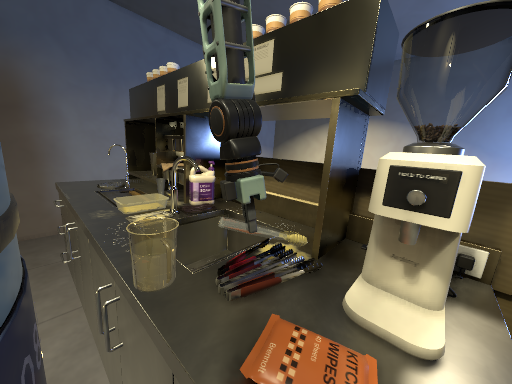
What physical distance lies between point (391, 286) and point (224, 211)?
0.839m

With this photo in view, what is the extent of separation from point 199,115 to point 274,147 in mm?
4138

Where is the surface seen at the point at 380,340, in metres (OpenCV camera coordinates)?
(0.235, 0.280, 0.389)

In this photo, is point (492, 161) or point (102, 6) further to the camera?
point (492, 161)

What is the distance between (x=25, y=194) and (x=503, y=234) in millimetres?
3519

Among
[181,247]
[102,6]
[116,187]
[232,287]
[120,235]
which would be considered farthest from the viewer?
[102,6]

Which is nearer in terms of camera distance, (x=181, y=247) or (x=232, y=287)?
(x=232, y=287)

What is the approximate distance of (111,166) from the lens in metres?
2.697

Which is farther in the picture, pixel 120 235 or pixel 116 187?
pixel 116 187

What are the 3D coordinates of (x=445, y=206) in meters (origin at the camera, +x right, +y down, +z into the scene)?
(0.315, 0.024, 0.343)

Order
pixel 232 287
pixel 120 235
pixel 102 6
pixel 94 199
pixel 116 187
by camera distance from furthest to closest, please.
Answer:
pixel 102 6 > pixel 116 187 > pixel 94 199 > pixel 120 235 > pixel 232 287

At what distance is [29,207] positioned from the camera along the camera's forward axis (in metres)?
2.217

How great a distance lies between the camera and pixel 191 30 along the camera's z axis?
2.881 m

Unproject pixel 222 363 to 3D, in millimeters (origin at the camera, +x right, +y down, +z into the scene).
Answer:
(-53, 272, 327)

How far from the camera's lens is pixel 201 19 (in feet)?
1.066

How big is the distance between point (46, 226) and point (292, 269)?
10.002 ft

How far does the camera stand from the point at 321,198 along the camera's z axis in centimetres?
63.5

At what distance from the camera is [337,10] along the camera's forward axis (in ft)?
1.949

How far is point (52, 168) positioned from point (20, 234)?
765 mm

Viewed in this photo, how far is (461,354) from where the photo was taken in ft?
1.220

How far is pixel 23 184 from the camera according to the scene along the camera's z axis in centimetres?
215.4

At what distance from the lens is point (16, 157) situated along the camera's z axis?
6.841 ft

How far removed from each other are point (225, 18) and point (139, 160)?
1870 millimetres
